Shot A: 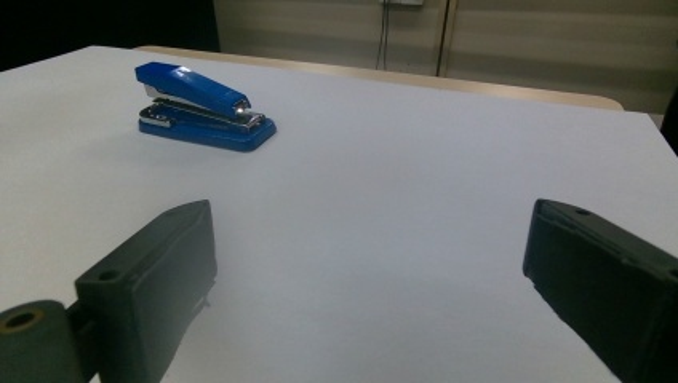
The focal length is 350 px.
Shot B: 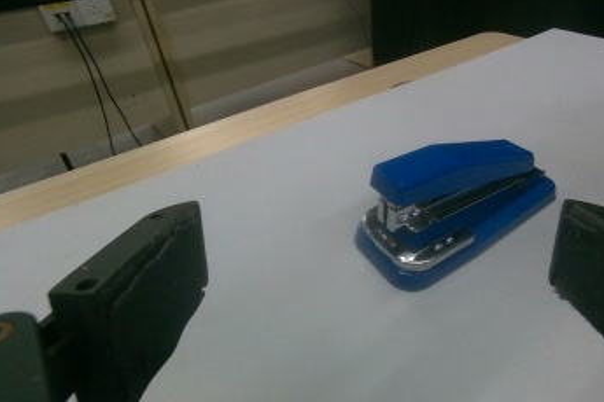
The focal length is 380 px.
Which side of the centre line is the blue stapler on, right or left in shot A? Left
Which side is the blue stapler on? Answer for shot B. Right
